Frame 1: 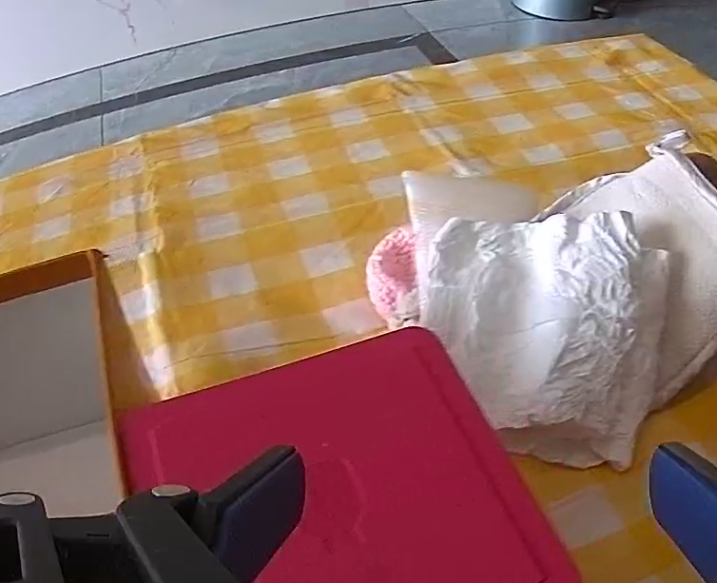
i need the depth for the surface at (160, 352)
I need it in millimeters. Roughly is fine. Maybe 397 mm.
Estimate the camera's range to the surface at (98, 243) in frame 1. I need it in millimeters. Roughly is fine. The depth is 471 mm.
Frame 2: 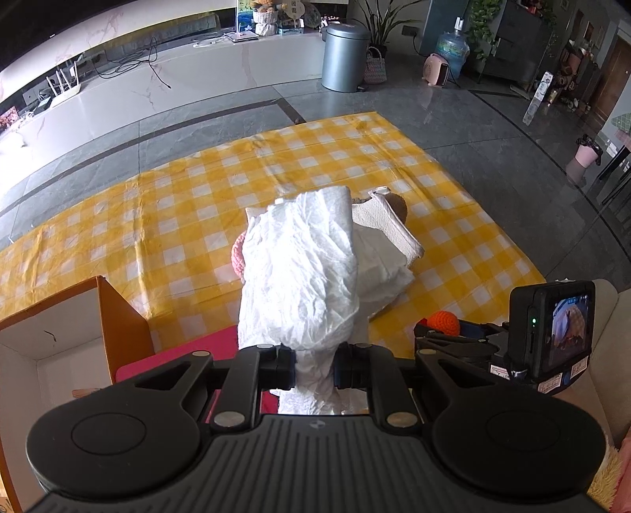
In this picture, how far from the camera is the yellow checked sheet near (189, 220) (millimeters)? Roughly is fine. Roughly 394 mm.
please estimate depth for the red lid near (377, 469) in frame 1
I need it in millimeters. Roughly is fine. 213 mm, roughly.
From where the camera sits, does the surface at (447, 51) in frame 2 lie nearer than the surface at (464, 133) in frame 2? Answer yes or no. no
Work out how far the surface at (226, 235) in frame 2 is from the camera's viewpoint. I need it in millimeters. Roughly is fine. Approximately 387 mm.
